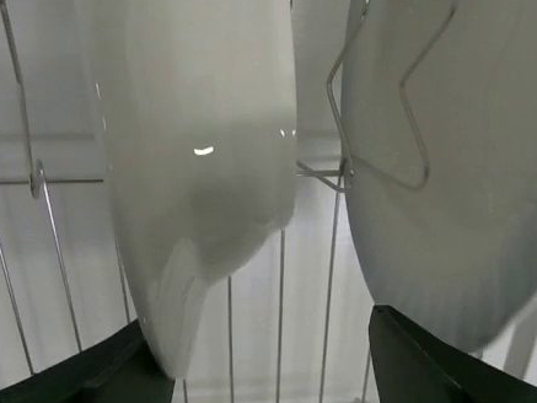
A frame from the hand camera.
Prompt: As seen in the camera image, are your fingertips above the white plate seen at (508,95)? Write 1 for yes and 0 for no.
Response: 0

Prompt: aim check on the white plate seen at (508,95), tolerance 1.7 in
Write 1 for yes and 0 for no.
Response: 0

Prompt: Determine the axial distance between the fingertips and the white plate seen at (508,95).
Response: approx. 1.3 in

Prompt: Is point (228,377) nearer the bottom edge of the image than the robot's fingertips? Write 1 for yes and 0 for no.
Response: 1

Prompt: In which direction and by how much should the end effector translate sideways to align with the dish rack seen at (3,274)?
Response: 6.2 in to the left

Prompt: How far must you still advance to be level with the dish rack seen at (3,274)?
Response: approx. 3.6 in

